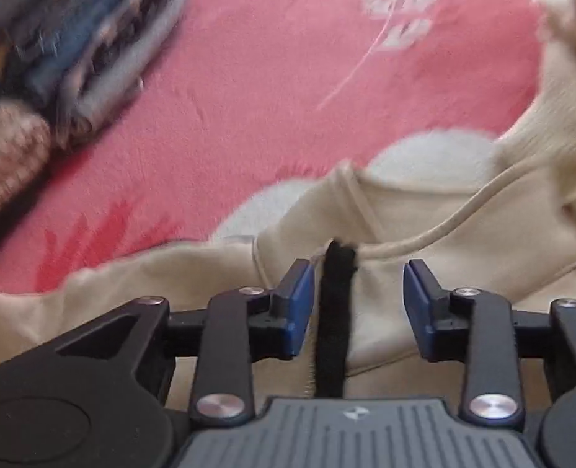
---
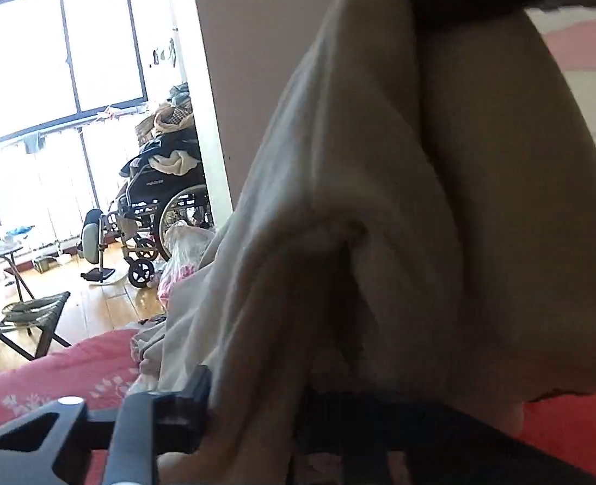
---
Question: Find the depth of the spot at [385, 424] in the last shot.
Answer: The z-distance from the camera to the spot at [385, 424] in the last shot is 84 mm.

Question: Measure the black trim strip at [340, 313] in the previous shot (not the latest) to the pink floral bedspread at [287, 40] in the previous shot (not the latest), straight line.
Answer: The black trim strip at [340, 313] in the previous shot (not the latest) and the pink floral bedspread at [287, 40] in the previous shot (not the latest) sit about 310 mm from each other.

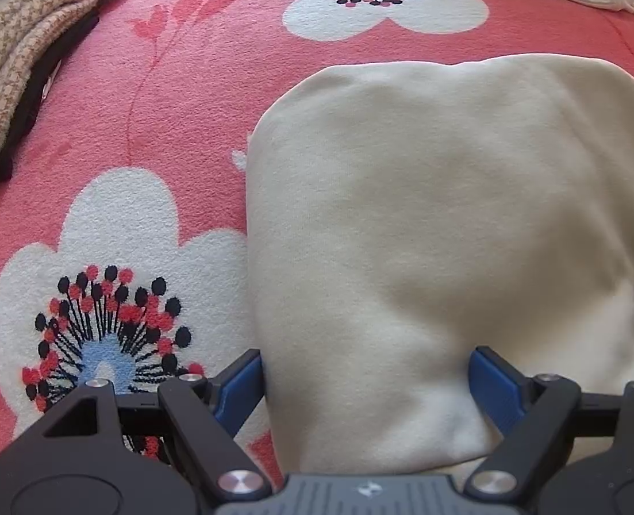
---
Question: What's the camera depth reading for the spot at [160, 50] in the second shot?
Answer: From where the picture was taken, the spot at [160, 50] in the second shot is about 2376 mm away.

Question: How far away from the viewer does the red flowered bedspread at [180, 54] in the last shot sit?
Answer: The distance between the camera and the red flowered bedspread at [180, 54] in the last shot comes out to 333 mm.

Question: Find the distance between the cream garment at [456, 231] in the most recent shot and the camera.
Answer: Seen from the camera, the cream garment at [456, 231] in the most recent shot lies at a depth of 153 mm.

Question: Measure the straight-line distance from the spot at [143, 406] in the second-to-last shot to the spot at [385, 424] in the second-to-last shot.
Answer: In the real scene, the spot at [143, 406] in the second-to-last shot and the spot at [385, 424] in the second-to-last shot are separated by 58 mm, point to point.

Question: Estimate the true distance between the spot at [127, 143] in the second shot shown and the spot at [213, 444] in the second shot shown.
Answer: The 3D distance between the spot at [127, 143] in the second shot shown and the spot at [213, 444] in the second shot shown comes to 2960 mm.

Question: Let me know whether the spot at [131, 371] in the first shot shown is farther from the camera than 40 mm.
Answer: yes

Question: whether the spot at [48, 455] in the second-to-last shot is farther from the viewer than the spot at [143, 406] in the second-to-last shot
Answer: no

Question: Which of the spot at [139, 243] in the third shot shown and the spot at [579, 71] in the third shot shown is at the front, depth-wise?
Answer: Of the two, the spot at [139, 243] in the third shot shown and the spot at [579, 71] in the third shot shown, the one nearest the camera is the spot at [579, 71] in the third shot shown.

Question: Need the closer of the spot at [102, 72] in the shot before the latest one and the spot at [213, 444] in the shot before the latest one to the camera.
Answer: Between the spot at [102, 72] in the shot before the latest one and the spot at [213, 444] in the shot before the latest one, the one that comes first in depth is the spot at [213, 444] in the shot before the latest one.

